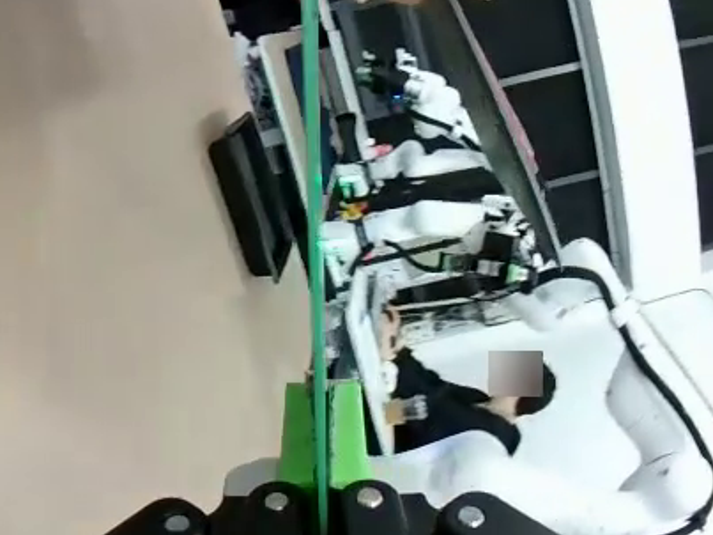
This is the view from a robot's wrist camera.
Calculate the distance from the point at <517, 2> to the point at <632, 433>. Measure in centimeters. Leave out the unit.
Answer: 409.7
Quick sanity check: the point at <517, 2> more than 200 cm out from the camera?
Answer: yes
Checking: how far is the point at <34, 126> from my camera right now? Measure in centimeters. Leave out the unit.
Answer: 35.0
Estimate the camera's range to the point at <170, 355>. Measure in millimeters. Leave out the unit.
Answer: 478
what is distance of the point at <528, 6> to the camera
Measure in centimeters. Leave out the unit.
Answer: 435.3
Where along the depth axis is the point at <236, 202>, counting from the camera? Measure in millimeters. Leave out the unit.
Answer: 696
